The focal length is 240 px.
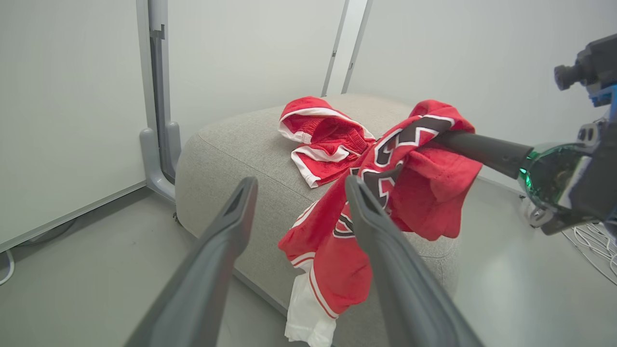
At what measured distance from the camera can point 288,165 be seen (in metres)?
0.405

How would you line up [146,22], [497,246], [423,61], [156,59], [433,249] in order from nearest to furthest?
1. [433,249]
2. [146,22]
3. [156,59]
4. [497,246]
5. [423,61]

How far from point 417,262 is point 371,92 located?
4.758 feet

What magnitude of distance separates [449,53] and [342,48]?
0.584 meters

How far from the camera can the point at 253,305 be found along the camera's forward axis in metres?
0.535

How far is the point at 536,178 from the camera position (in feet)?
0.467

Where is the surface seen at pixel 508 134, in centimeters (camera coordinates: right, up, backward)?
(93.5, 15.0, -107.8)

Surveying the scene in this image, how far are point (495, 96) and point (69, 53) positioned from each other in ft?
4.852

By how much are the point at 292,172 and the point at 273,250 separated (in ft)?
0.436

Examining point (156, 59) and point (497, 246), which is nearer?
point (156, 59)

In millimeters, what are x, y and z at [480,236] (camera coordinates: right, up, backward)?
(665, -275, -900)

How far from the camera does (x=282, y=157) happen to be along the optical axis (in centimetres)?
41.8

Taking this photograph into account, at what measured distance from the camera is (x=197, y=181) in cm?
45.8

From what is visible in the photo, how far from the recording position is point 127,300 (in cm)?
48.4

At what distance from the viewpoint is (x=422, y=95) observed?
48.89 inches

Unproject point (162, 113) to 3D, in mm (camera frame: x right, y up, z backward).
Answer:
(-420, 152, -668)

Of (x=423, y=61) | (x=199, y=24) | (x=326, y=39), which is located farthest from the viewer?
(x=326, y=39)

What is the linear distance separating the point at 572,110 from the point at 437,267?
3.836 ft

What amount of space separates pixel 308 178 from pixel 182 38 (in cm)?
56.3

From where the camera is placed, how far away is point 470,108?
1.143 meters

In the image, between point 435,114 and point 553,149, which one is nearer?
point 553,149

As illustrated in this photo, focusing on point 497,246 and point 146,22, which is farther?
point 497,246

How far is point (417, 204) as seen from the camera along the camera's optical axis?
0.185 metres
